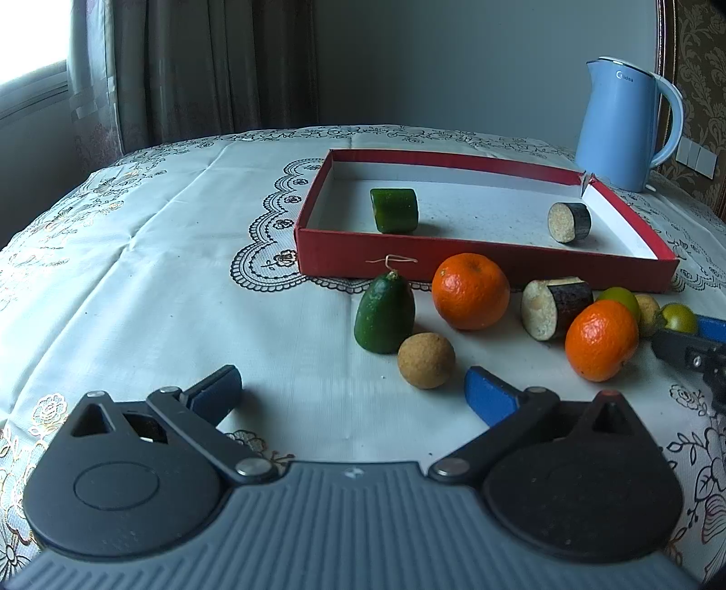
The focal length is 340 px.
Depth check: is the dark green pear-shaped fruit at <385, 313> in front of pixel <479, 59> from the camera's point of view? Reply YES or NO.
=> YES
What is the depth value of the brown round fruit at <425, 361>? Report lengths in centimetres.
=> 14.3 cm
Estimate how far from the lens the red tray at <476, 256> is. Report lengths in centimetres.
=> 18.2 cm
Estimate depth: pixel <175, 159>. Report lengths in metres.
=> 0.465 m
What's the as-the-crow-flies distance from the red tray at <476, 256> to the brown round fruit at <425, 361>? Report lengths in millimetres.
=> 73 mm
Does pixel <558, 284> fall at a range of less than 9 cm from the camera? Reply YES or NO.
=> NO
